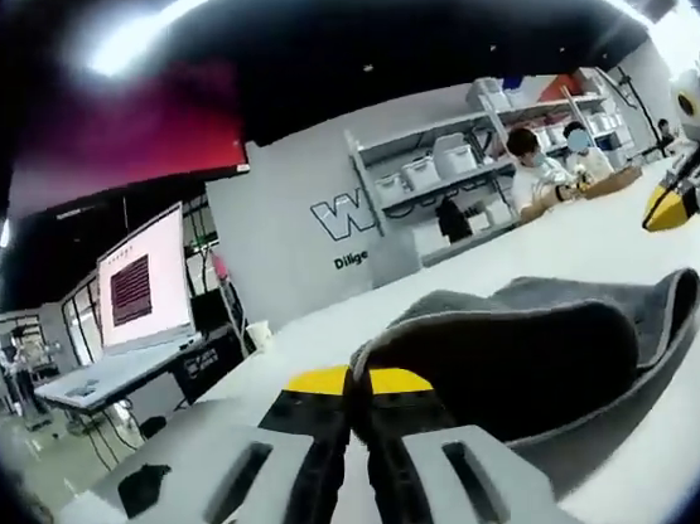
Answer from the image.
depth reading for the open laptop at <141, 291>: 1.3 ft
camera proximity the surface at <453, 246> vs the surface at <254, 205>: the surface at <453, 246>
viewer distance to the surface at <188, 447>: 0.8 ft
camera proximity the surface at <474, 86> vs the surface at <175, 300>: the surface at <175, 300>
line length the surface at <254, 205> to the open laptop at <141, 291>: 9.1 ft
